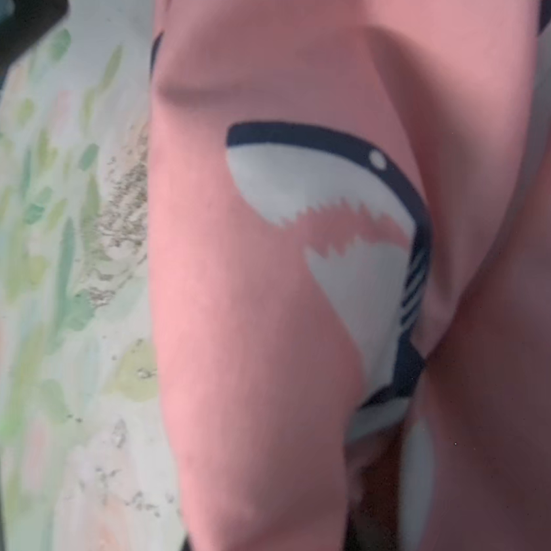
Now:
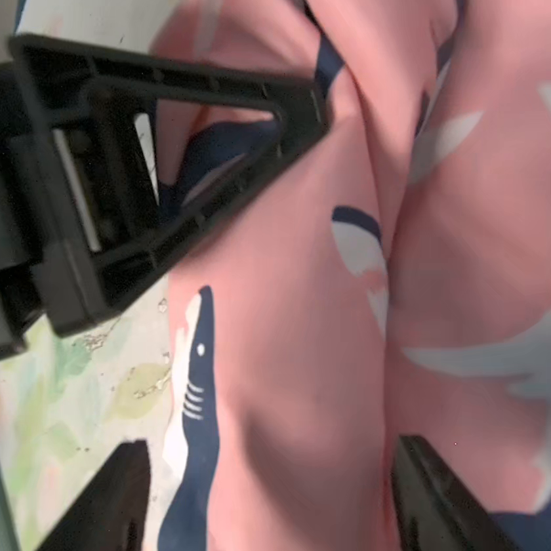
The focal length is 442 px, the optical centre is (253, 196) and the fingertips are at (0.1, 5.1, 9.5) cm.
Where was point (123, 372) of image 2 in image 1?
[128, 341]
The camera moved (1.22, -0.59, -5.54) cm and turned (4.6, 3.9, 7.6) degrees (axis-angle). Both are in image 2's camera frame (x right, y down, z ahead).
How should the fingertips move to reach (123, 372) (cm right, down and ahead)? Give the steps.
Match in image 1: (128, 341)
Lens distortion: small, but non-square pixels can throw off triangulation
Estimated depth ≈ 25.1 cm
Right of the camera ≈ -7.4 cm
Down from the camera ≈ 9.3 cm
Offset = (right, down, depth) - fingertips = (-7.4, 9.3, 25.1) - (0.1, 5.1, 9.5) = (-7.5, 4.2, 15.6) cm
Between the fingers? no
